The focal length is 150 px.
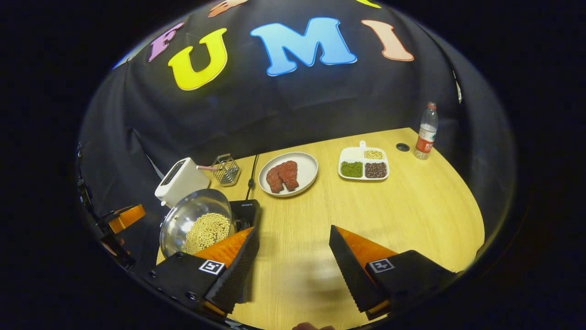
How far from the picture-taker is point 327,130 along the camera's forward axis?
598 millimetres

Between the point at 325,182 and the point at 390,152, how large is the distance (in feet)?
0.922

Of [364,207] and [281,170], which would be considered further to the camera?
[281,170]

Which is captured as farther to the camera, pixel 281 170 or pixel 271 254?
pixel 281 170

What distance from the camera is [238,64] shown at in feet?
1.270

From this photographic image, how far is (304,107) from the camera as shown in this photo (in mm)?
531

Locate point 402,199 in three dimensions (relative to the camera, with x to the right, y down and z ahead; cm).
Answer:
(28.3, 9.0, 30.0)

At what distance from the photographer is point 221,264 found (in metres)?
0.069

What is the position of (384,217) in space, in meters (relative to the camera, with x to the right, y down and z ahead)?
(0.215, 0.132, 0.285)

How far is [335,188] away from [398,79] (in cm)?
59.4

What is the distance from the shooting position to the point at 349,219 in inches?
12.44

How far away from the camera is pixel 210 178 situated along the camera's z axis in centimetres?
63.3

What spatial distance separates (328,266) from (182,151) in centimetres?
87.0

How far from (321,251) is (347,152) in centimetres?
37.3

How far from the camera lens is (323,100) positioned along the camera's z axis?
50.6cm

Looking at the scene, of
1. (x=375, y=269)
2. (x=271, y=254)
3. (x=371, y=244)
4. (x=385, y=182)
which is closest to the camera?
(x=375, y=269)

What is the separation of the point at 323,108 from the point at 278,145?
0.894 ft

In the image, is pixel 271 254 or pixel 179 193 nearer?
pixel 271 254

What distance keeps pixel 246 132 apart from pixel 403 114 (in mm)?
736

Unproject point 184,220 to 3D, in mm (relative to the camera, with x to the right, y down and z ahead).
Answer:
(-307, 165, 303)

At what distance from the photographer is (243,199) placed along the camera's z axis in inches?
18.41

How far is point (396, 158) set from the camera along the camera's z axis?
1.367ft

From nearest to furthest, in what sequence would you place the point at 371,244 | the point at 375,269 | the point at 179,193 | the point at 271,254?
the point at 375,269, the point at 371,244, the point at 271,254, the point at 179,193
